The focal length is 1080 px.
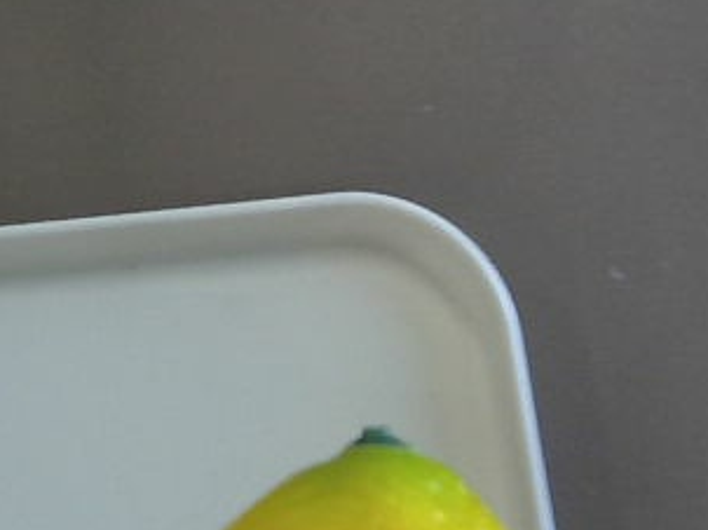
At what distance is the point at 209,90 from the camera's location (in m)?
0.260

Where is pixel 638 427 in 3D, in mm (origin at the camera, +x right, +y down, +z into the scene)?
(61, 35, 246)

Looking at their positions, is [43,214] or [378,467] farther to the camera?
[43,214]

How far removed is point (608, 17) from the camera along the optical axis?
0.862ft

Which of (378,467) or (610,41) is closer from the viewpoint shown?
(378,467)

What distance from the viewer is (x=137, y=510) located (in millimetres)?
241

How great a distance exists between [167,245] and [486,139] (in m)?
0.079

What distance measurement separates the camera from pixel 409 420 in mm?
244

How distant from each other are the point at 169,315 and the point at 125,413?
24mm

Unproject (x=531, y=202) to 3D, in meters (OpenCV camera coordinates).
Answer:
(0.041, -0.015, 0.255)

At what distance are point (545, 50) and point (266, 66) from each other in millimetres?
67

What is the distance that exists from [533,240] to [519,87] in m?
0.037

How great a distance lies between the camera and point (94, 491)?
0.792 ft

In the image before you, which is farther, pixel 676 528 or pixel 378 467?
pixel 676 528

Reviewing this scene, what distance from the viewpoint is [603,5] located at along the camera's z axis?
10.36 inches

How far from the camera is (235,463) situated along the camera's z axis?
24.3 cm

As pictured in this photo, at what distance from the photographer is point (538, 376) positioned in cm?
24.8

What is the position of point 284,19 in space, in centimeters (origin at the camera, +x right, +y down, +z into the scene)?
(-1.7, -6.0, 26.3)

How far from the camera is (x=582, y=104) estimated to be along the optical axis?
10.20 inches

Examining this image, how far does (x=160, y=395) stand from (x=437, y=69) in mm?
101
